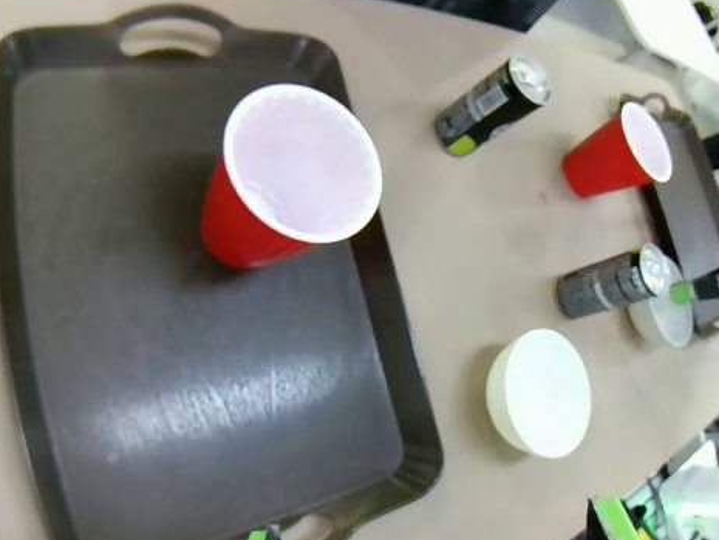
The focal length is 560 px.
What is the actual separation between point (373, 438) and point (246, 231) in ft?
0.64

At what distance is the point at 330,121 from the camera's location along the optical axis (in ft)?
1.16

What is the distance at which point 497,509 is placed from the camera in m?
0.46

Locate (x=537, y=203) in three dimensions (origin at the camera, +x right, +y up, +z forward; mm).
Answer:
(204, 79, 623)

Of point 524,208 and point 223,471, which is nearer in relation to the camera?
point 223,471

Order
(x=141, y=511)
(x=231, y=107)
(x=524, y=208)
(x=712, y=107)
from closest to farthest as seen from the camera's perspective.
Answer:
(x=141, y=511), (x=231, y=107), (x=524, y=208), (x=712, y=107)

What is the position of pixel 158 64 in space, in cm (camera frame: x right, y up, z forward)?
(-15.9, 16.3, 40.4)

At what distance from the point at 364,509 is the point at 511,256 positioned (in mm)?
309

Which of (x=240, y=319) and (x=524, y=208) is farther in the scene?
(x=524, y=208)

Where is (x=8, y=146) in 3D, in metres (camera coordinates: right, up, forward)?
(-0.238, 0.088, 0.325)

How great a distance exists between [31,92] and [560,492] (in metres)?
0.58

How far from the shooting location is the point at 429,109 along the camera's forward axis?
0.57 m

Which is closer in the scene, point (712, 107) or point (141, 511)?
point (141, 511)

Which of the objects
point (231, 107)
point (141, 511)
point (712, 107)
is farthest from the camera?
point (712, 107)

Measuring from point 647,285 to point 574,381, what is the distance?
118mm

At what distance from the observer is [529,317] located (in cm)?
55.9

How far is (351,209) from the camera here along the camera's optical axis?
353 mm

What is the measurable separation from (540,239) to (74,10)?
515mm

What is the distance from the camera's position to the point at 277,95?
0.33 metres

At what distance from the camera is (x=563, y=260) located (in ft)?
2.01

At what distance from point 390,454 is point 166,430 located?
17.7cm

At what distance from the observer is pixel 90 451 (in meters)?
0.31

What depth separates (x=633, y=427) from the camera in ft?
1.98
